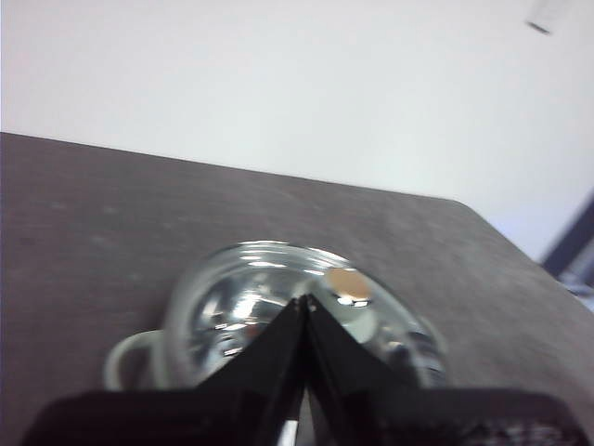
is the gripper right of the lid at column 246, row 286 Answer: yes
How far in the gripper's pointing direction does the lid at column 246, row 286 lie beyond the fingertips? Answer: 0.22 m
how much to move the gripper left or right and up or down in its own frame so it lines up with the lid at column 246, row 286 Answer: left 0.05 m, down 0.11 m
